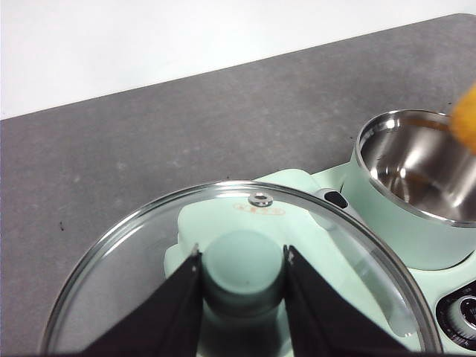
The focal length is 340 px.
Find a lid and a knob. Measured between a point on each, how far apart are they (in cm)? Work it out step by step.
Lid: pixel (240, 222), depth ≈ 18.0 cm
Knob: pixel (462, 312), depth ≈ 30.6 cm
Difference in the image plane ≈ 22.2 cm
Depth difference = 30.6 - 18.0 = 12.6 cm
Total distance = sqrt(difference in the image plane^2 + depth difference^2) = sqrt(22.2^2 + 12.6^2) = 25.5 cm
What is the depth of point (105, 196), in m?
0.481
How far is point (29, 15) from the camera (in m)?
0.500
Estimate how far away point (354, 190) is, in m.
0.357
